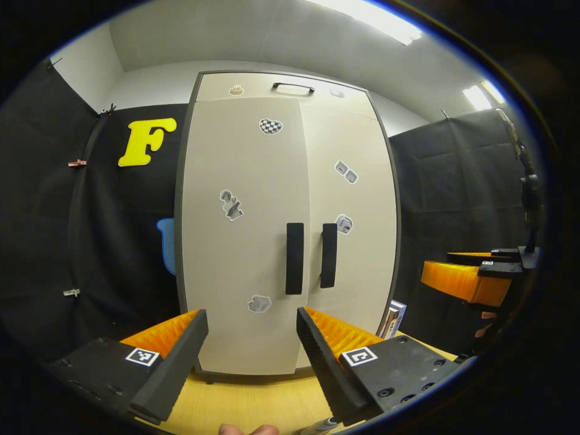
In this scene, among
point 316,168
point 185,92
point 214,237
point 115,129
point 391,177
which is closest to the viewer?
point 214,237

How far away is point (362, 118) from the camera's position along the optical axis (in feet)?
1.49

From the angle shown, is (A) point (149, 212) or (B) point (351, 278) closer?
(B) point (351, 278)

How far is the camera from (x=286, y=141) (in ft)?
1.06

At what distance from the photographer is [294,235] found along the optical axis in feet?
0.92

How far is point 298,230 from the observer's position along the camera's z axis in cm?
28.3

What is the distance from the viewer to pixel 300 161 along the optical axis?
321 millimetres

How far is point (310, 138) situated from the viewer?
0.40 metres

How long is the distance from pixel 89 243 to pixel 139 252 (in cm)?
27.1

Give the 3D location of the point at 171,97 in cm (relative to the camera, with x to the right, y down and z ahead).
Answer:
(-63.1, -81.2, 75.5)

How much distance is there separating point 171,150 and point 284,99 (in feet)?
2.30

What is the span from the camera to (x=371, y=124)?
0.46 meters

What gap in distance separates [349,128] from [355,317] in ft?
1.75

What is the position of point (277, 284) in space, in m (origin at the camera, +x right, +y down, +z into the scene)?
(-0.019, 0.132, 0.315)

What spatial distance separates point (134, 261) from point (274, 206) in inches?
30.72

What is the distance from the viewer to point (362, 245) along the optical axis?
0.41m

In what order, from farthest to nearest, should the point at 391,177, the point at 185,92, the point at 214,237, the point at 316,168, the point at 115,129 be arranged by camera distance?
the point at 185,92 > the point at 115,129 > the point at 391,177 > the point at 316,168 > the point at 214,237

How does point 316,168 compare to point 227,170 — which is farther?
point 316,168

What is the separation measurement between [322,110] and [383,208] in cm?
32.0

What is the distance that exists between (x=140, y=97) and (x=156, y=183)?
0.70 metres

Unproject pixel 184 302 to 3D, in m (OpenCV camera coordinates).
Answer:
(-0.207, 0.200, 0.316)

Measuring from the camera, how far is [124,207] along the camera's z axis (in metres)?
0.63

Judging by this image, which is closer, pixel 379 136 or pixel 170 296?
pixel 379 136
